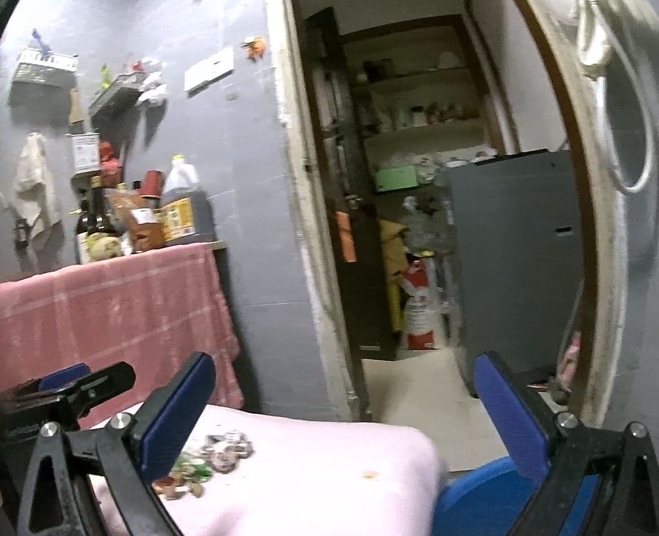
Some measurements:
Input: please estimate depth for the spot at pixel [458, 470]
Output: ~0.67 meters
Input: What is the direct line distance between the spot at pixel [458, 470] and the spot at pixel [375, 305]?
Output: ~0.93 meters
Input: camera to the spot at pixel [400, 462] distance pls
Output: ~0.23 meters
Input: How far does the spot at pixel [372, 392] lie from the point of view of this shot?
Output: ~1.23 meters
Input: What is the depth value of the spot at pixel [455, 81]?
Output: ~1.56 meters
